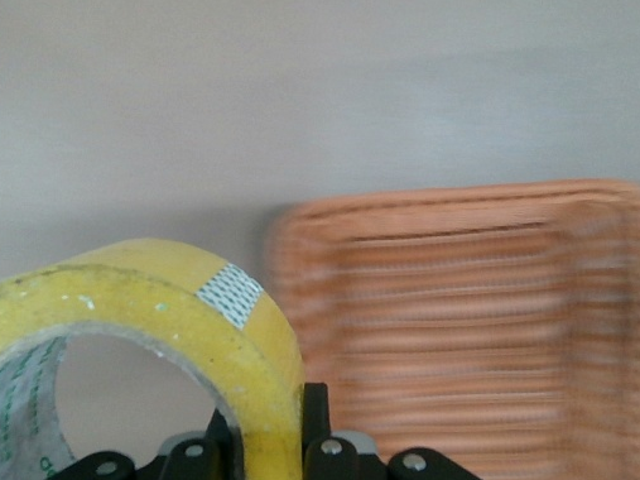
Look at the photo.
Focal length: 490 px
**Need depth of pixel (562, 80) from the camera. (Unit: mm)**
348 mm

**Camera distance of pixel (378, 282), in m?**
0.368 m

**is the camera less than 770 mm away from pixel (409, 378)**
Yes

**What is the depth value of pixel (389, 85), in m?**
0.352 m

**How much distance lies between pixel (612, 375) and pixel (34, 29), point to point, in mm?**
478 mm

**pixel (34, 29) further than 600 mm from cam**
No

